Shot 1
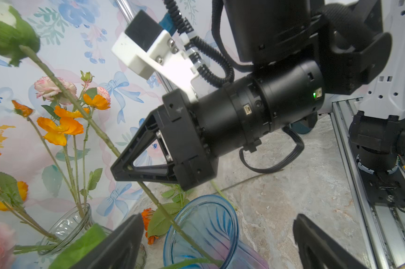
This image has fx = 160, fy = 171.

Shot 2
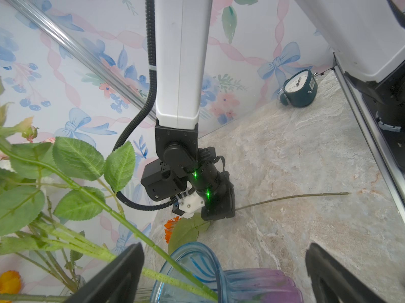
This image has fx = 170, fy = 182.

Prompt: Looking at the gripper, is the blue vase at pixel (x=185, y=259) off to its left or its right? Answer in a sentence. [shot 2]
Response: Compared with the jaws, the blue vase at pixel (x=185, y=259) is off to the left.

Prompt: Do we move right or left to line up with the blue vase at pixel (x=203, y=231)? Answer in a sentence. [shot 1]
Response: The blue vase at pixel (x=203, y=231) lies to the gripper's left.

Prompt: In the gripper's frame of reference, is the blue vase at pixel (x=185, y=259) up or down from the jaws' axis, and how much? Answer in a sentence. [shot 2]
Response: The TCP, moving up or down in the tool frame to center on the blue vase at pixel (x=185, y=259), needs to go 3.9 inches down.

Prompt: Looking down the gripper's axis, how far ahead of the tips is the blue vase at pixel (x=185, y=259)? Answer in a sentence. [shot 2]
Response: Along the tool axis, the blue vase at pixel (x=185, y=259) sits beyond the tool tip by 2.4 inches.

